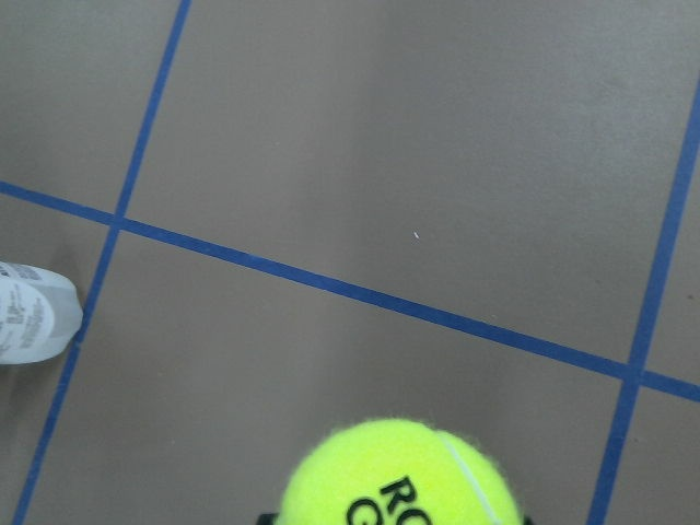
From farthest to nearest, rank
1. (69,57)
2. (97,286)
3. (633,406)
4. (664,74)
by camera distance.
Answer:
1. (69,57)
2. (97,286)
3. (664,74)
4. (633,406)

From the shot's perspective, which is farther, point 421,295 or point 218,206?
point 218,206

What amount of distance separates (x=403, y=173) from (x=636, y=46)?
0.183 meters

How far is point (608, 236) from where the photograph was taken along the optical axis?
1.113ft

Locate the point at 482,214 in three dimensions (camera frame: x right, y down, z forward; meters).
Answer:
(0.095, -0.033, 0.360)

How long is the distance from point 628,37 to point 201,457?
436 mm

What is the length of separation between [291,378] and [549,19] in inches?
12.83

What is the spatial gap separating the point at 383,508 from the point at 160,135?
0.402 meters

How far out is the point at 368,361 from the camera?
0.364 metres

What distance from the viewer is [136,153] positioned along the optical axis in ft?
1.424

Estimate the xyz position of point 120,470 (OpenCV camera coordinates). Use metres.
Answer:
(-0.181, 0.166, 0.397)

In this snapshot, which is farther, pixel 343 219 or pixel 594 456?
pixel 343 219

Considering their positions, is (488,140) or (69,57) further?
(69,57)

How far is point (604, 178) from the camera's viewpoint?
0.345 metres

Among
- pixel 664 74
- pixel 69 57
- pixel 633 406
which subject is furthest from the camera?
pixel 69 57

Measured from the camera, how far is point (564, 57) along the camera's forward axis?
1.188ft

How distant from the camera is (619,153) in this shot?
345mm

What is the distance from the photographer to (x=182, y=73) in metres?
0.435

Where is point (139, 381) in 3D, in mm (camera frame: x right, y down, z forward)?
(-169, 97, 404)

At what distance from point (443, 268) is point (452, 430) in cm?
11.2

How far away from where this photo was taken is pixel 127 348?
410mm

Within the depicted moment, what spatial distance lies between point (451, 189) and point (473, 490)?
0.285m

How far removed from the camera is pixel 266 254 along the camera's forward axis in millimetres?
394
